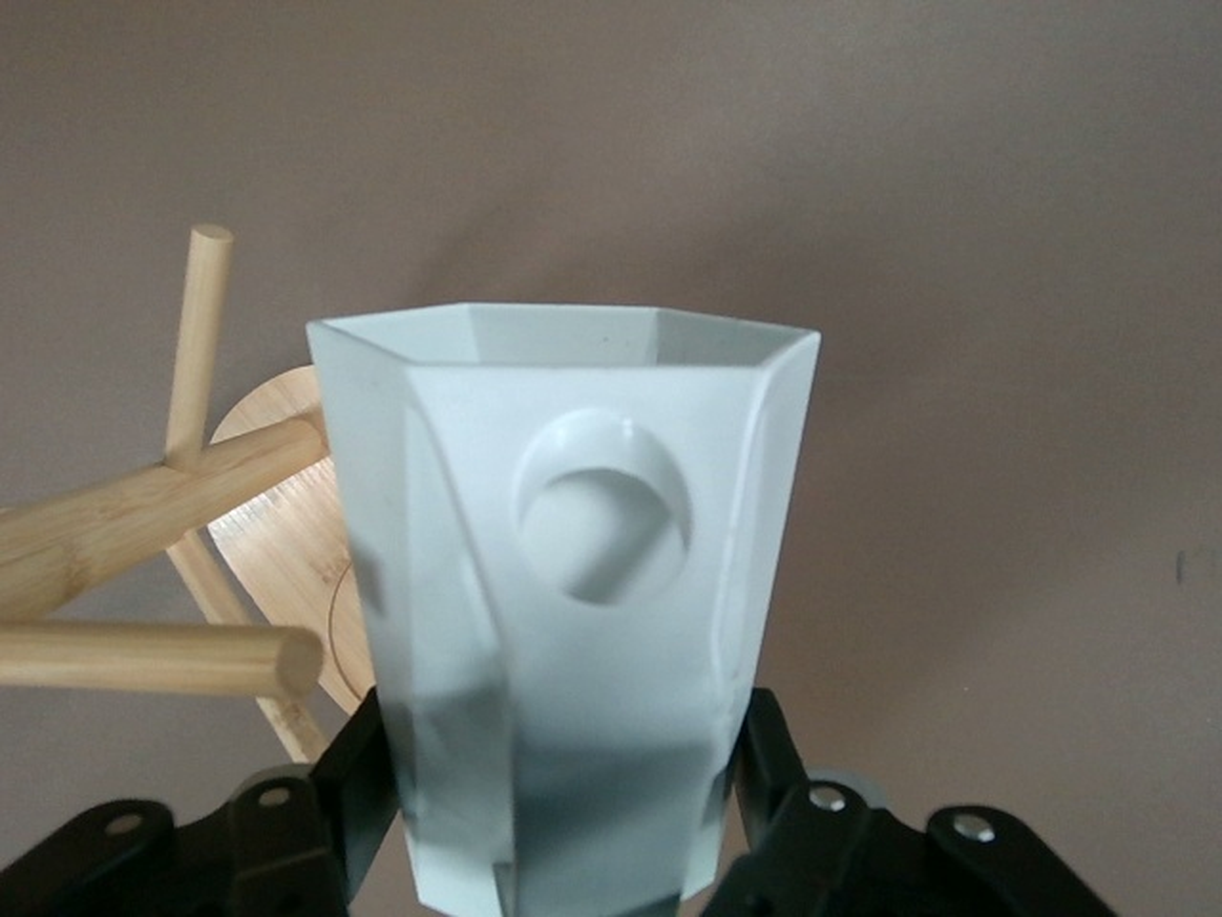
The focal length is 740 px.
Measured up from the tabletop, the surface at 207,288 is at 6 inches.
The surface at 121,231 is 0 inches above the tabletop.
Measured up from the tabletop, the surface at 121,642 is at 11 inches.
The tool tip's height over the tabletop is 9 inches.
